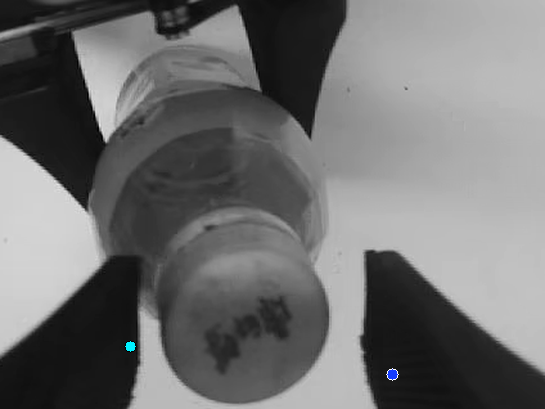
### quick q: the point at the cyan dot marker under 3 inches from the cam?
No.

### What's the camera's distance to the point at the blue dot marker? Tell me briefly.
I'd say 4.1 inches.

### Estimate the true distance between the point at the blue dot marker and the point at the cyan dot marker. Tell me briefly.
Just about 1.7 inches.

